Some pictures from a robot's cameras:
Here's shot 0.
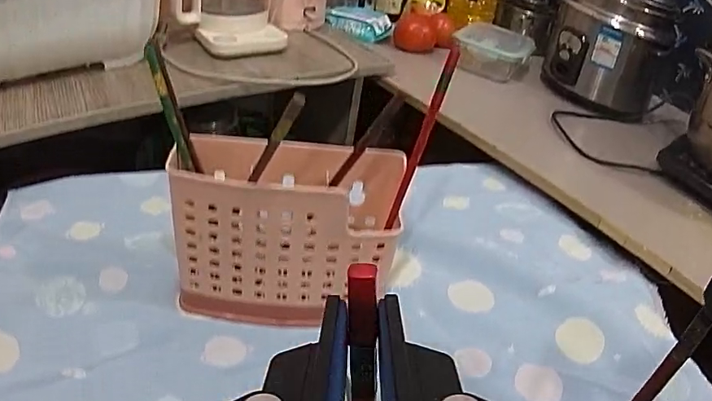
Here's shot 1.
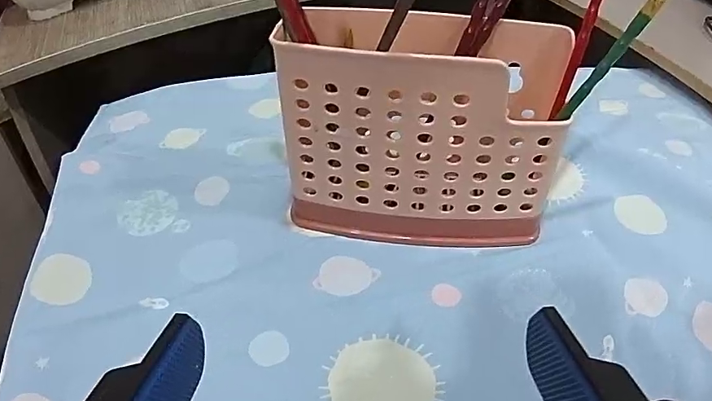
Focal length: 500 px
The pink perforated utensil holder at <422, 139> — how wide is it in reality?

18 centimetres.

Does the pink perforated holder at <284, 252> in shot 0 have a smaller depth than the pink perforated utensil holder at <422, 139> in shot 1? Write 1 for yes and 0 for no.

0

